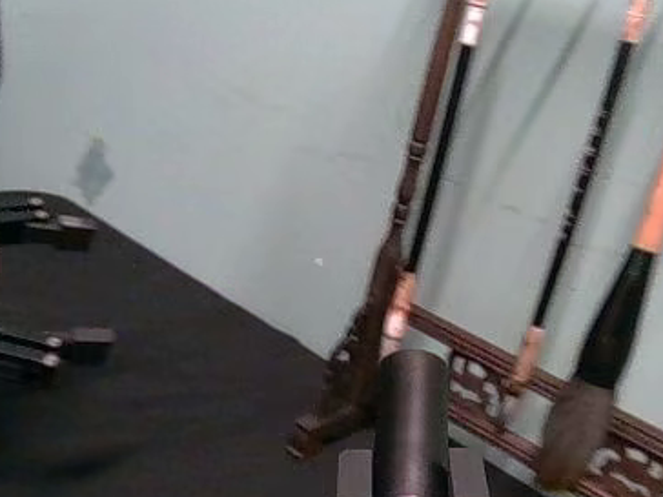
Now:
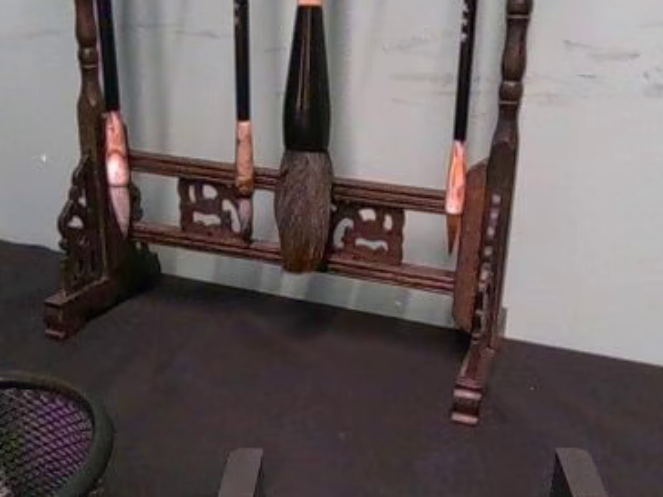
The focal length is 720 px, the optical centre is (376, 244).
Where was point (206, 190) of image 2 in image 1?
[474, 367]
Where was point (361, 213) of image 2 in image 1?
[628, 451]
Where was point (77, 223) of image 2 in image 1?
[345, 357]
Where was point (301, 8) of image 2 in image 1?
[636, 250]
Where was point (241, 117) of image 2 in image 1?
[536, 322]
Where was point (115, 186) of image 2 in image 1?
[390, 338]
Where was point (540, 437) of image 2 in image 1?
out of view
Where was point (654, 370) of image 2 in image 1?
out of view
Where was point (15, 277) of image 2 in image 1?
[266, 367]
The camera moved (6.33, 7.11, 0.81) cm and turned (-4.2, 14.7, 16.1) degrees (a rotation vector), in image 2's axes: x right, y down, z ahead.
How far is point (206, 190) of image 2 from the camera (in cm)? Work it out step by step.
In image 1: (474, 367)
Lens distortion: small
With the camera's turn undone = (474, 367) rotated by (4.2, -14.7, -16.1) degrees = (313, 307)
Parallax in y = 307 - 190 = 117 px
Pixels from centre = 307 - 244 = 63 px
Depth = (focal length × move down - pixels from centre × move ahead) / parallax = (720 × 7.11 - 63 × 0.81) / 117 = (5119.2 - 51.03) / 117 = 5068.17 / 117 = 43.3 cm
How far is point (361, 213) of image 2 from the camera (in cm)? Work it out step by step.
In image 1: (628, 451)
Lens distortion: small
With the camera's turn undone = (628, 451) rotated by (4.2, -14.7, -16.1) degrees = (470, 338)
Parallax in y = 338 - 213 = 125 px
Pixels from centre = 338 - 244 = 94 px
Depth = (focal length × move down - pixels from centre × move ahead) / parallax = (720 × 7.11 - 94 × 0.81) / 125 = (5119.2 - 76.14) / 125 = 5043.06 / 125 = 40.3 cm
